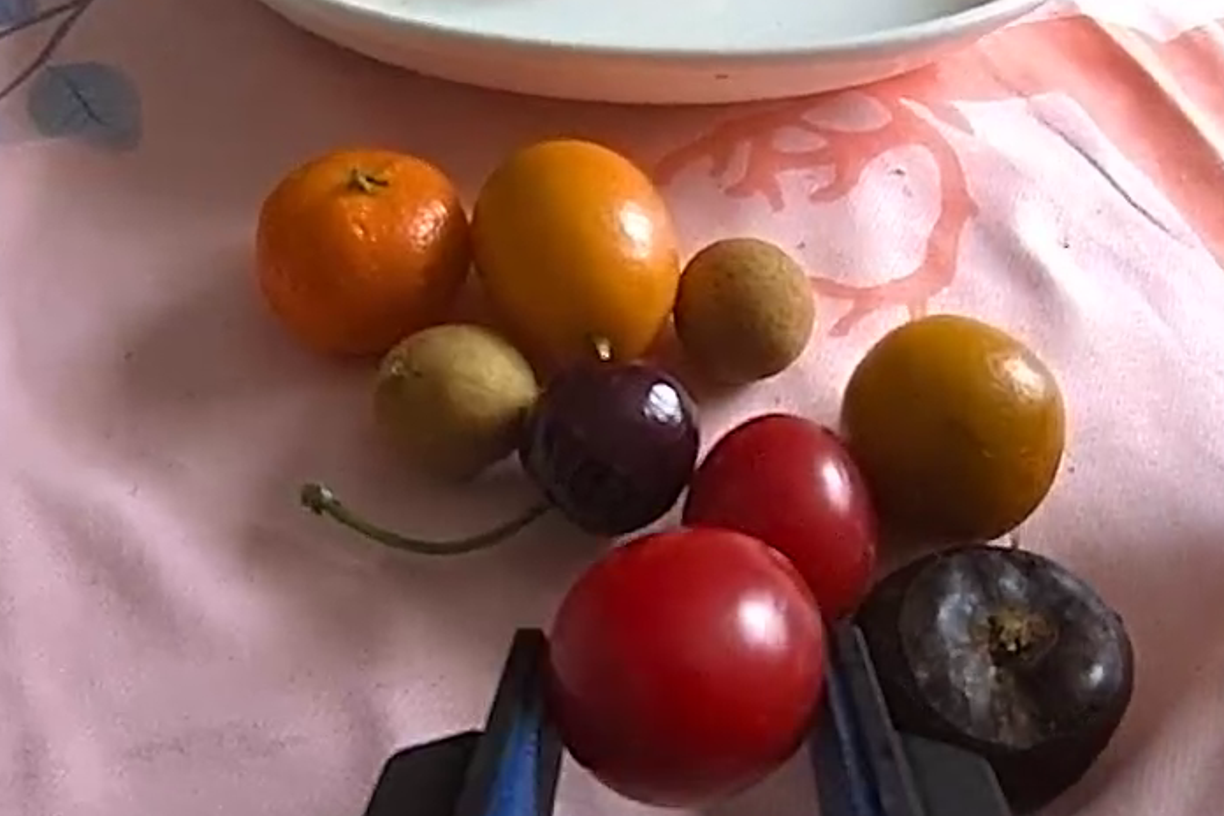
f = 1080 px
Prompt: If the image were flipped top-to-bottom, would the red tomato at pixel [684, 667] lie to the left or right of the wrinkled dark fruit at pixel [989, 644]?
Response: left

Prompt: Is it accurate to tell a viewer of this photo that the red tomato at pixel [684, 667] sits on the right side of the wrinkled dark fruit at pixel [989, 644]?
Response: no

